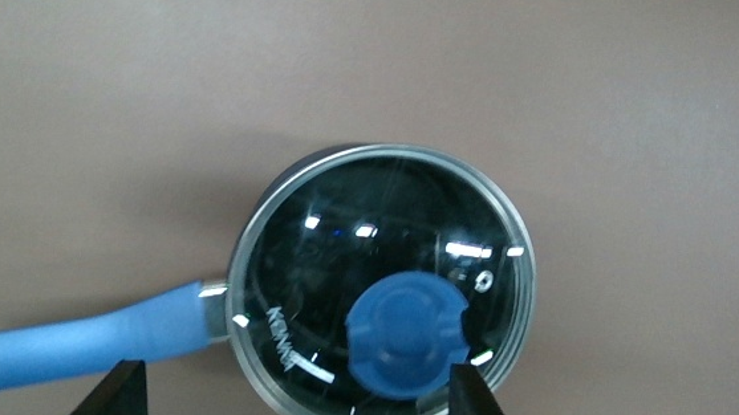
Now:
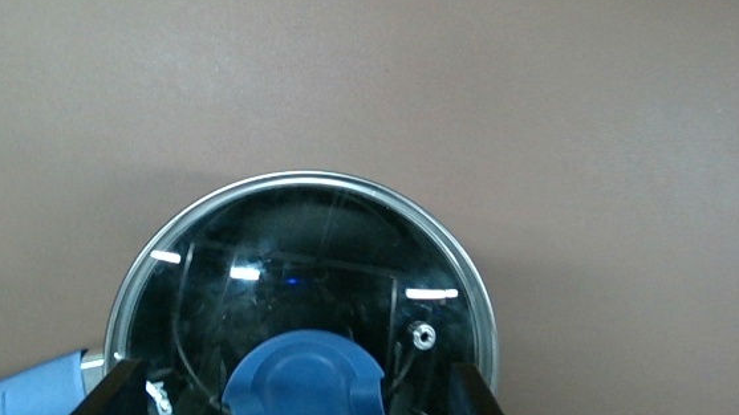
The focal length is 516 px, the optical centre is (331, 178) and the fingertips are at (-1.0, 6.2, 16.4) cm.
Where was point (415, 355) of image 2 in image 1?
[474, 296]
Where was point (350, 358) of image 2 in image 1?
[441, 295]
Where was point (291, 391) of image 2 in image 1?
[393, 318]
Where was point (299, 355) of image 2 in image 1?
[401, 292]
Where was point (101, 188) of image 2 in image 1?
[192, 144]
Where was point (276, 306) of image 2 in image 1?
[368, 254]
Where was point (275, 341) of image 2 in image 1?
[384, 281]
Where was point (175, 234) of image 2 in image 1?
[287, 192]
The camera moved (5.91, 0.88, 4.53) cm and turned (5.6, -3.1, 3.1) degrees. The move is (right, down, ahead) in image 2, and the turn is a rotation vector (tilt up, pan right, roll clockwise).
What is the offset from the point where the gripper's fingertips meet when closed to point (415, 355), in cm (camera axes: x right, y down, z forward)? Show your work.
Match in image 1: (474, 296)
Lens distortion: small
Without the rotation = (474, 296) rotated by (-5.6, 3.1, -3.1) degrees = (517, 344)
Shift in x = 517 - 415 = 102 px
Pixels from centre = 517 - 331 = 186 px
Depth = (focal length * move right - pixels from centre * move ahead) / shift = (516 * 5.91 - 186 * 4.53) / 102 = (3049.56 - 842.58) / 102 = 2206.98 / 102 = 21.6 cm
Right of the camera = (x - centre x) * depth / focal length = (415 - 331) * 21.6 / 516 = 3.5 cm
Down from the camera = (y - centre y) * depth / focal length = (355 - 178) * 21.6 / 516 = 7.4 cm
Offset = (right, down, depth) - fingertips = (3.5, 7.4, 21.6) - (-1.0, 6.2, 16.4) = (4.5, 1.2, 5.2) cm
Between the fingers? no
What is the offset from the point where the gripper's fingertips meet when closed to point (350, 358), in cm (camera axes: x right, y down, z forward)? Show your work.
Match in image 1: (441, 295)
Lens distortion: small
Without the rotation = (441, 295) rotated by (-5.6, 3.1, -3.1) degrees = (482, 344)
Shift in x = 482 - 350 = 132 px
Pixels from centre = 482 - 331 = 151 px
Depth = (focal length * move right - pixels from centre * move ahead) / shift = (516 * 5.91 - 151 * 4.53) / 132 = (3049.56 - 684.03) / 132 = 2365.53 / 132 = 17.9 cm
Right of the camera = (x - centre x) * depth / focal length = (350 - 331) * 17.9 / 516 = 0.7 cm
Down from the camera = (y - centre y) * depth / focal length = (358 - 178) * 17.9 / 516 = 6.2 cm
Offset = (right, down, depth) - fingertips = (0.7, 6.2, 17.9) - (-1.0, 6.2, 16.4) = (1.7, 0.0, 1.5) cm
Between the fingers? no
